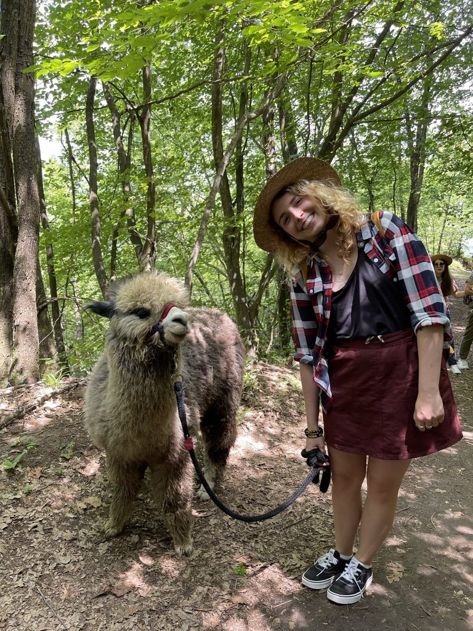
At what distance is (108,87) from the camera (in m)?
7.07

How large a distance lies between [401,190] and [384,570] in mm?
15810

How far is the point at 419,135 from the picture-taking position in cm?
1173

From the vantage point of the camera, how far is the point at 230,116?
350 inches

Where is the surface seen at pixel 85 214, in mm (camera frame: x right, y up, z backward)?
(-3228, 2163, -8148)

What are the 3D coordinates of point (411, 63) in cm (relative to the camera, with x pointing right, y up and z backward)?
(286, 411, -623)

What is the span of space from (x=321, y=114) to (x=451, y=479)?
7569 millimetres

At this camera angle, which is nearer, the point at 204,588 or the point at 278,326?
the point at 204,588

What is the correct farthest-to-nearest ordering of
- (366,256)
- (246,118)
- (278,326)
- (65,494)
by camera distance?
(278,326) > (246,118) > (65,494) > (366,256)

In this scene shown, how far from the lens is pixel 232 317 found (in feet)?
36.4

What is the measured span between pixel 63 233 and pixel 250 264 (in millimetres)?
4832

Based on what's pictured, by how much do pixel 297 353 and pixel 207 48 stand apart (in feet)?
20.6

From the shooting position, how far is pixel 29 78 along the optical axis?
4.68m

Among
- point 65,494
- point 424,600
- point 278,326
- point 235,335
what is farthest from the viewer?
point 278,326

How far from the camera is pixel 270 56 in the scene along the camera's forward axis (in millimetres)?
5855

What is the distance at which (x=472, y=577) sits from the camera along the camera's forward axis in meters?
2.63

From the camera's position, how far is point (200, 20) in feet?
9.39

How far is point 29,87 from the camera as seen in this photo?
4.69 m

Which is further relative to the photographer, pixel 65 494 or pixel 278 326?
pixel 278 326

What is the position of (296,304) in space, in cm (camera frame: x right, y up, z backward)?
(36, 7, -227)

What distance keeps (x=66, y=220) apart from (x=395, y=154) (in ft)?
28.6

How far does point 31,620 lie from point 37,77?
12.5ft
